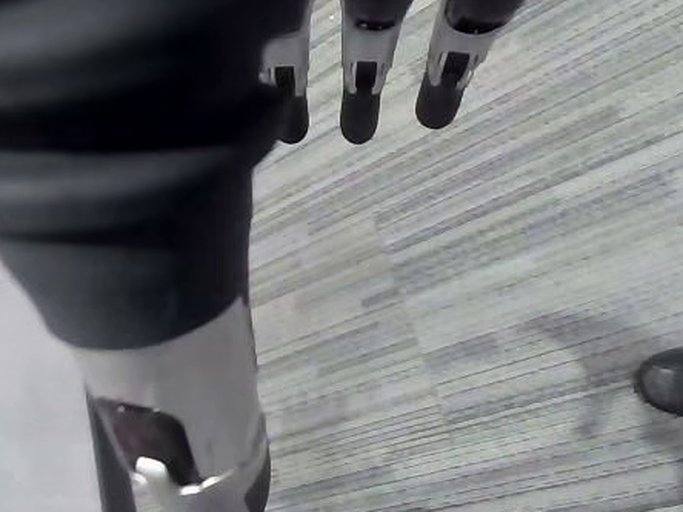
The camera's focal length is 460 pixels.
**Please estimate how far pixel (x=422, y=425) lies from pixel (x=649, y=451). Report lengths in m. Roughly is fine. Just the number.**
0.24

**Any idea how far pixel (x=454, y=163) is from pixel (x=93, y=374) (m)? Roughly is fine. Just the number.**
0.62

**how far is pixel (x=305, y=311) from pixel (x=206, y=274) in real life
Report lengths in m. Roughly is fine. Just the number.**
0.65

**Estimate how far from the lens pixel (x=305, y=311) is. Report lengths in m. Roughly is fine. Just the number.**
0.71

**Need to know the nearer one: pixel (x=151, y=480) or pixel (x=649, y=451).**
pixel (x=151, y=480)

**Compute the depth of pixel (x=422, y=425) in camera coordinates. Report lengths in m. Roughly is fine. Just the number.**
0.61

